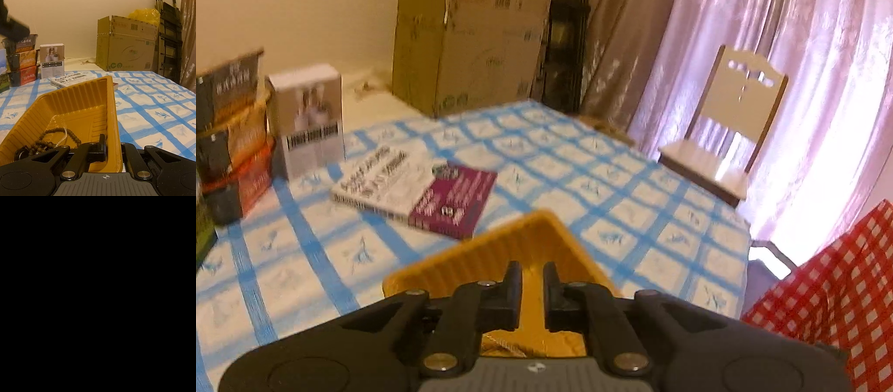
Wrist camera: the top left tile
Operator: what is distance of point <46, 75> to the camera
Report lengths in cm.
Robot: Depth: 64.9 centimeters.
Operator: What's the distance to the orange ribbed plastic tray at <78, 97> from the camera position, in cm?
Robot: That's 29.7 centimeters.
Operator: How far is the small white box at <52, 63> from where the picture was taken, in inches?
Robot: About 25.2 inches.
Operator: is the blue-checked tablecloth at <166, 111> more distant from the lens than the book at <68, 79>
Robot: no
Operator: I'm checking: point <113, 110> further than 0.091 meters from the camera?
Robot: yes
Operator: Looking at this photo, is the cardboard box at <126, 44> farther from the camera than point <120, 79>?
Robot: yes
